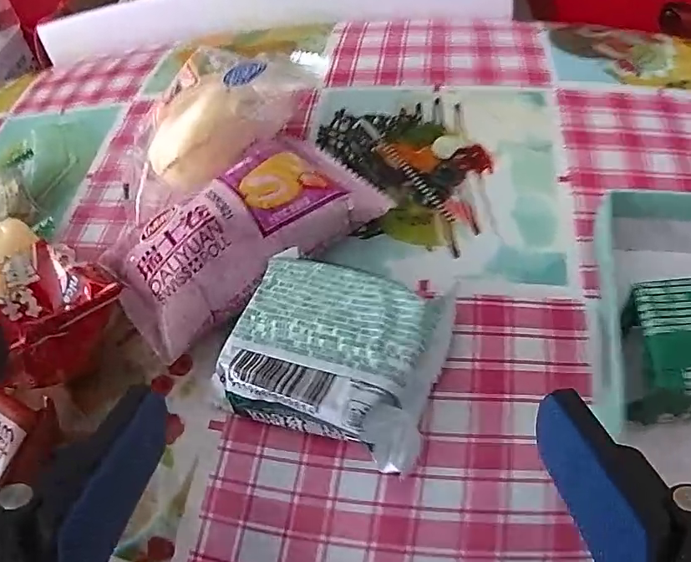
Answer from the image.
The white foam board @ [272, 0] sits 32.7 cm from the camera.
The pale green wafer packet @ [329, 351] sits 15.3 cm from the camera.
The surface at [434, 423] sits 16.3 cm from the camera.
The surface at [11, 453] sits 14.5 cm from the camera.
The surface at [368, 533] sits 14.4 cm from the camera.
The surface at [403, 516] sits 14.6 cm from the camera.
